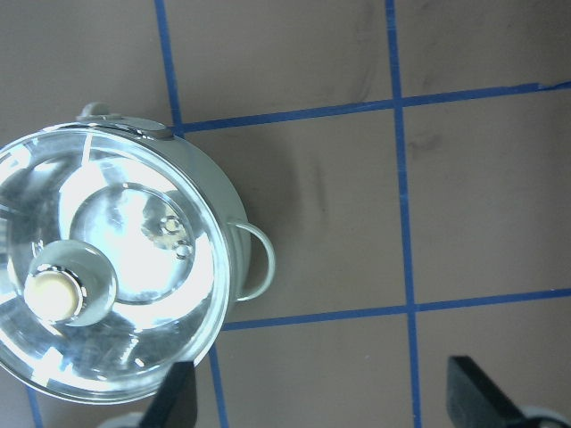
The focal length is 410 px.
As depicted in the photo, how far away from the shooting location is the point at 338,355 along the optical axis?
500 mm

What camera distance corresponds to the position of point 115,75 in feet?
1.461

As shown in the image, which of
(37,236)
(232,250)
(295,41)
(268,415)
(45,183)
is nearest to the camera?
(232,250)

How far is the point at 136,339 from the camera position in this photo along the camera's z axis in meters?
0.378

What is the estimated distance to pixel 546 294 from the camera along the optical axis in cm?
48.2

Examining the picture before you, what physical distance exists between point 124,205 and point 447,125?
1.142 ft

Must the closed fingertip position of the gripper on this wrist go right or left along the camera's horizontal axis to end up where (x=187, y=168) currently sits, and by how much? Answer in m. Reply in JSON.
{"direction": "left", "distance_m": 0.097}

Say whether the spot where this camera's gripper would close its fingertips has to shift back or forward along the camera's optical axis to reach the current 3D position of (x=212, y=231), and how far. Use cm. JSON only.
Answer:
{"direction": "forward", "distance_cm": 17.7}

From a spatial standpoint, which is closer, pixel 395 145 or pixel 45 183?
pixel 45 183

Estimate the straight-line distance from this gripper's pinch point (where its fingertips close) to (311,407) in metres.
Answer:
0.399

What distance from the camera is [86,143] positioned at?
0.335 metres

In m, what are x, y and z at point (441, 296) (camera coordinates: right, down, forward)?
(0.177, 0.100, 0.485)

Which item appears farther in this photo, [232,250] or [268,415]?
[268,415]

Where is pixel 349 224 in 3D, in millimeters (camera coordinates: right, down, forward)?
(67, 15, 471)

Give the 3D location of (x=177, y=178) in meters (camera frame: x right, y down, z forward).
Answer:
(-0.091, -0.026, 0.331)

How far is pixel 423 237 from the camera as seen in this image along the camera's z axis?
473 mm

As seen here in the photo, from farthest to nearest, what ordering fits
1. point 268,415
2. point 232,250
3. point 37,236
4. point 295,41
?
point 268,415, point 295,41, point 37,236, point 232,250

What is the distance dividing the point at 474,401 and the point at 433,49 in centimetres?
39.8

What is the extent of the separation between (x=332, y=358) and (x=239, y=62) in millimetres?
360

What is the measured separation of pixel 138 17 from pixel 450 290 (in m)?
0.460

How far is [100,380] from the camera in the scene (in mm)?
362

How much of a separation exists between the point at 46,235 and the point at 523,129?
19.89 inches

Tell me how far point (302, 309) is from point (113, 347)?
21.1 cm

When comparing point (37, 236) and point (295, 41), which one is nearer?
point (37, 236)

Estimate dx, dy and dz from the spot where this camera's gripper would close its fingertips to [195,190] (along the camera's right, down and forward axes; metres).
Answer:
(-0.087, -0.077, 0.171)

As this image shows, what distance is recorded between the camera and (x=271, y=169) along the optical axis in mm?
461

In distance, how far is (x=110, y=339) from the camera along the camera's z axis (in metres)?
0.373
